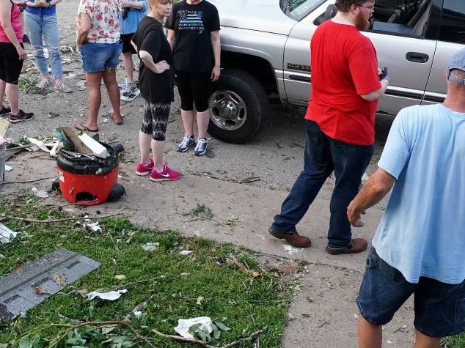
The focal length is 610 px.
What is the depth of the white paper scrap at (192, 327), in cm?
368.6
